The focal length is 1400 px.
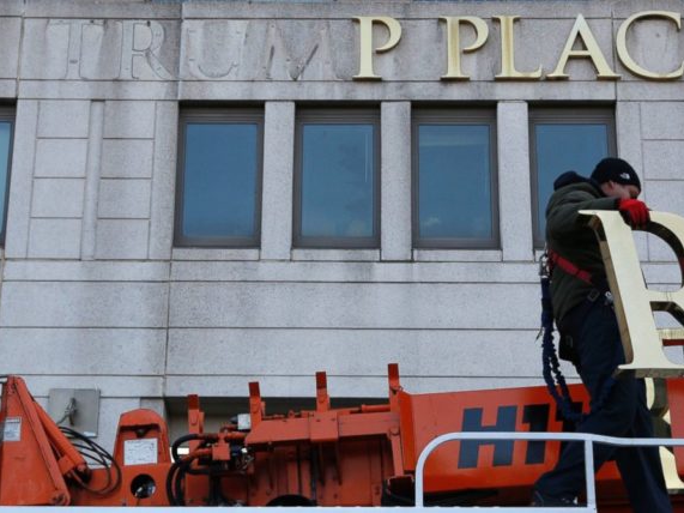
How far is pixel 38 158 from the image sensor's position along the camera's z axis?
12964 mm

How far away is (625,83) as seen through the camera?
13201 millimetres

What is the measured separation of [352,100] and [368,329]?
7.46ft

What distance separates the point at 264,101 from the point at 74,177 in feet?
6.32

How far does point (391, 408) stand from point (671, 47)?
7.43m

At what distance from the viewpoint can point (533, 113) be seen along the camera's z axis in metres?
13.4

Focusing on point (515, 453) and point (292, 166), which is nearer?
point (515, 453)

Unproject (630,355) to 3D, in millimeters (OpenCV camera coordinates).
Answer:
(1263, 432, 6131)

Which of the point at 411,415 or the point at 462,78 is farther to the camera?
the point at 462,78

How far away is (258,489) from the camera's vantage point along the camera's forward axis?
720cm

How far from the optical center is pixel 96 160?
12947 mm

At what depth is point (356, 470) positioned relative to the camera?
280 inches

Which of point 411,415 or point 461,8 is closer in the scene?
point 411,415

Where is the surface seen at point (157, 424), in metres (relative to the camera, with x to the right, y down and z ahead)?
(-0.99, 0.90, 7.49)

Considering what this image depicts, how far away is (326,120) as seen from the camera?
44.1ft

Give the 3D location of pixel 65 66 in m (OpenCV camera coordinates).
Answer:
(-2.62, -1.80, 13.22)

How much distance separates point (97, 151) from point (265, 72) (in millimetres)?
1761

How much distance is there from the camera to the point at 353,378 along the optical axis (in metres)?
12.3

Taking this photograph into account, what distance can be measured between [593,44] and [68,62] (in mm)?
4977

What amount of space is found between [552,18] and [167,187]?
401cm

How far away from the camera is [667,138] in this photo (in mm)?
13018
